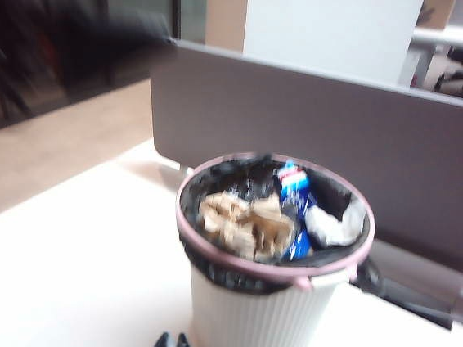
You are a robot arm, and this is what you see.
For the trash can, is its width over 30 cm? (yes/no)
No.

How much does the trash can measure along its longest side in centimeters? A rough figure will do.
Approx. 32 cm.

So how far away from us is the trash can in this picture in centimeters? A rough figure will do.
Approx. 43 cm.

